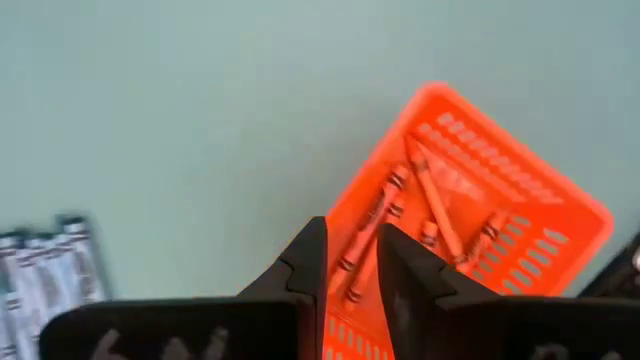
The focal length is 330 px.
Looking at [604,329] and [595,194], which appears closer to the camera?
[604,329]

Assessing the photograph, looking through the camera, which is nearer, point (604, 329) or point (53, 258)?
point (604, 329)

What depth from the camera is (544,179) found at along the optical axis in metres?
0.15

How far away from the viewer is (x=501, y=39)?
0.623ft

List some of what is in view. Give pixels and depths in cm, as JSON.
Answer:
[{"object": "orange crayon", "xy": [369, 235], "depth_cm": 19.3}, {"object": "orange tray", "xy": [470, 200], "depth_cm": 19.8}]

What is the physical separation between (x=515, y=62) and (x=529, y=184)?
0.08 metres

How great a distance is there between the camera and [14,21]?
0.18 meters

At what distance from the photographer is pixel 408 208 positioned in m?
0.20

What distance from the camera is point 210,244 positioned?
202 mm

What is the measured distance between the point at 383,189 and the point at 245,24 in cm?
12.4

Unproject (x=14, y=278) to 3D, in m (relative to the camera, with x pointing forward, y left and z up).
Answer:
(0.195, 0.188, -0.060)

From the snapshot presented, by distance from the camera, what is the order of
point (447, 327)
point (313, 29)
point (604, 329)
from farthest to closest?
point (313, 29)
point (447, 327)
point (604, 329)

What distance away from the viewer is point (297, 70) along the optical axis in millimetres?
190

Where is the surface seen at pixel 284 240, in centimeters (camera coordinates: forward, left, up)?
(20.3, 2.5, -3.8)

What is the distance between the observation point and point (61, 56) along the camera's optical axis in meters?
0.18

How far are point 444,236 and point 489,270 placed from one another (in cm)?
3.1

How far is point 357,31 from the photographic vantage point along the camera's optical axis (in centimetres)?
18.8

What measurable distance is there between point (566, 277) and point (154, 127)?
9.12 inches
